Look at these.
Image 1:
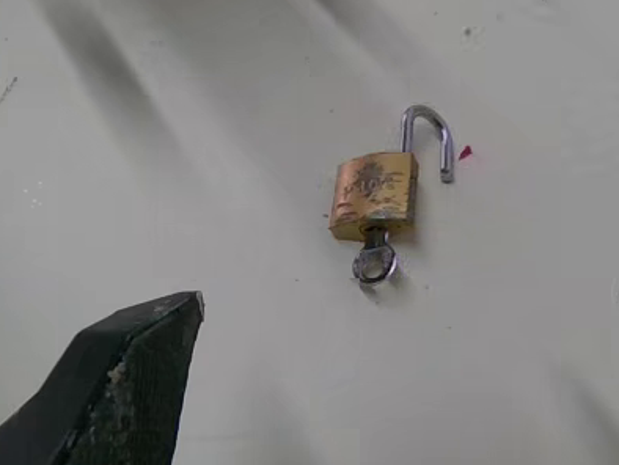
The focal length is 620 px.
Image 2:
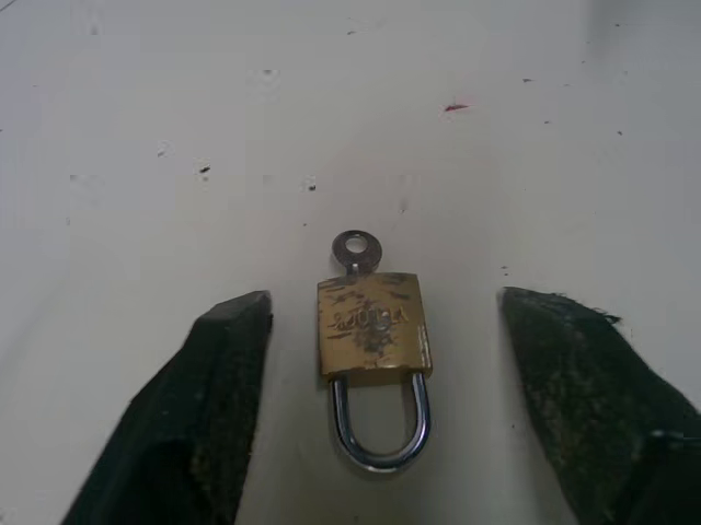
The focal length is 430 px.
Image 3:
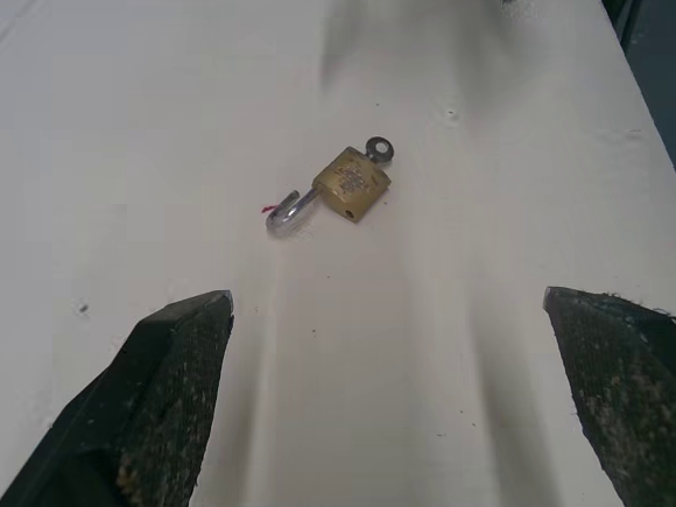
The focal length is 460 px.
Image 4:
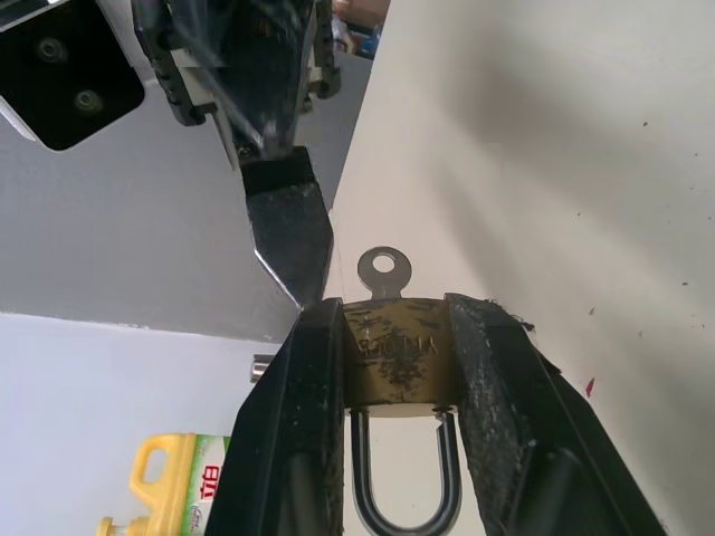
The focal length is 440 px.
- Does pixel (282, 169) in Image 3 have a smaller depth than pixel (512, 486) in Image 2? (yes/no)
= no
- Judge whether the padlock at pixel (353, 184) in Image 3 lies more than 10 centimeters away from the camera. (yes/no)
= yes
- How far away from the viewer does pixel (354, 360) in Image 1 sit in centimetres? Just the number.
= 15.8
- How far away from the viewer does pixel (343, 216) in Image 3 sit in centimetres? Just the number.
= 18.2
